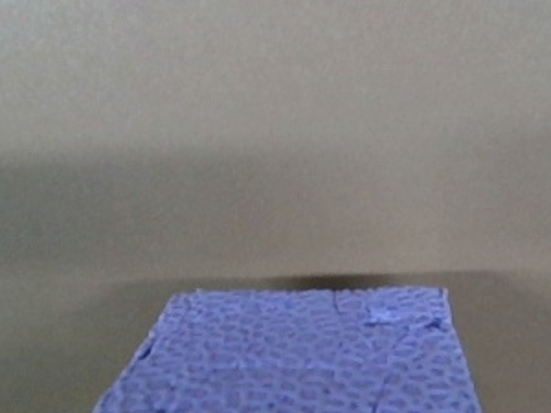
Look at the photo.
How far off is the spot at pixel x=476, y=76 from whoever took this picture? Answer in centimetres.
17.5 cm

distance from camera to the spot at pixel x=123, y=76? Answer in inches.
7.6 in

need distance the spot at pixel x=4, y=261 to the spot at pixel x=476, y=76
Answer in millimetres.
141 mm

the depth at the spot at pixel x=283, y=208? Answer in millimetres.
193 mm

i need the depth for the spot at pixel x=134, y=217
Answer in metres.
0.201 m

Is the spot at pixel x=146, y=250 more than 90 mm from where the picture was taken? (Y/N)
Y

